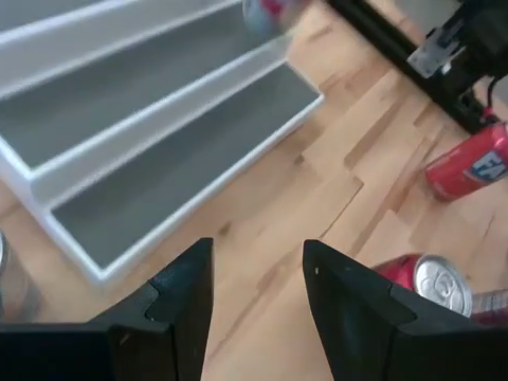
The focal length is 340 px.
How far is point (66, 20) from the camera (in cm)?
25.9
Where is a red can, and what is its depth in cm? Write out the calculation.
Pixel: (506, 147)
Edges: (473, 136), (494, 181)
Apparent span = sqrt((494 - 473)**2 + (181 - 136)**2) = 50 px
True span ~ 6.2 cm
Distance from the camera = focal length * true span / apparent span = 340 * 6.2 / 50 = 42.2 cm
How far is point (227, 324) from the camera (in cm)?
31.3
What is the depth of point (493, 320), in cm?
28.0
